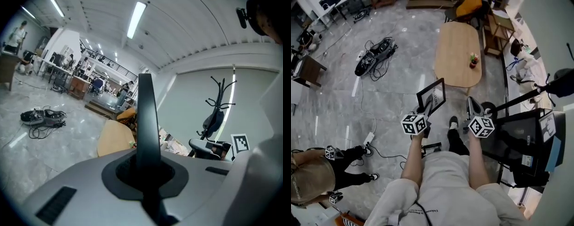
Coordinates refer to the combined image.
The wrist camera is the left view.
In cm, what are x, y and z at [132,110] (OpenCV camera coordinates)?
(-22.2, -5.9, 176.3)

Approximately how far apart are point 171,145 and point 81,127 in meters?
1.821

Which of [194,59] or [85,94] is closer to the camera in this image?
[194,59]

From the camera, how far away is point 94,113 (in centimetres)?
212.0

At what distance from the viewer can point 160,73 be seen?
9.532 ft

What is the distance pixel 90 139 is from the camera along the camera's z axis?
3.607 ft

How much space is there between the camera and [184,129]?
127.0 centimetres

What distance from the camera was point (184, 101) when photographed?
1562 millimetres

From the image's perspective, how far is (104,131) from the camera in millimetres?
881

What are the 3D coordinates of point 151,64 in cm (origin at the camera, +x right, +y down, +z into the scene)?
(46.9, -225.7, 288.3)

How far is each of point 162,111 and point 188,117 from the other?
85.4 cm

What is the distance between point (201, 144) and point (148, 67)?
3.541 m

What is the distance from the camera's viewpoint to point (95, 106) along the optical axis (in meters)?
2.430

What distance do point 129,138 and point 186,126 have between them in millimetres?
1112

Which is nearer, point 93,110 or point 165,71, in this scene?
point 93,110

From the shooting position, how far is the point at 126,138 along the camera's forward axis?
39.68 inches

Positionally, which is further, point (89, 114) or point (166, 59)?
point (166, 59)

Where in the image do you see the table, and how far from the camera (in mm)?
(113, 137), 872 mm
